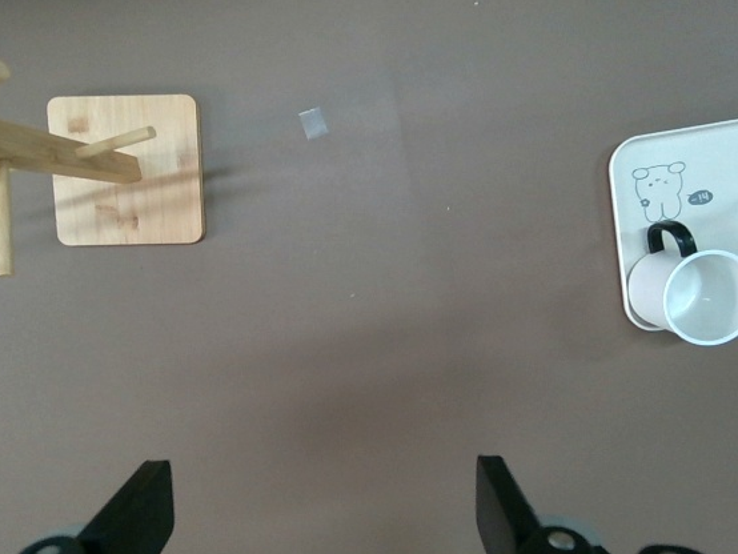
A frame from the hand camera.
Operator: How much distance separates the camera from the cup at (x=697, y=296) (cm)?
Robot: The cup at (x=697, y=296) sits about 59.3cm away.
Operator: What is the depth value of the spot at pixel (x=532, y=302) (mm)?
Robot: The depth is 593mm.
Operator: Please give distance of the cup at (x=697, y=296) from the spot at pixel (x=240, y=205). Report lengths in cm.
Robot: 52.9cm or so.
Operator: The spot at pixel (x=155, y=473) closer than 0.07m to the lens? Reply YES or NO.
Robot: NO
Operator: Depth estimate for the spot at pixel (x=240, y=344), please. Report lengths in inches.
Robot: Its depth is about 23.2in.
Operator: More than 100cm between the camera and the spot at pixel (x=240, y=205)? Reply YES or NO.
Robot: NO
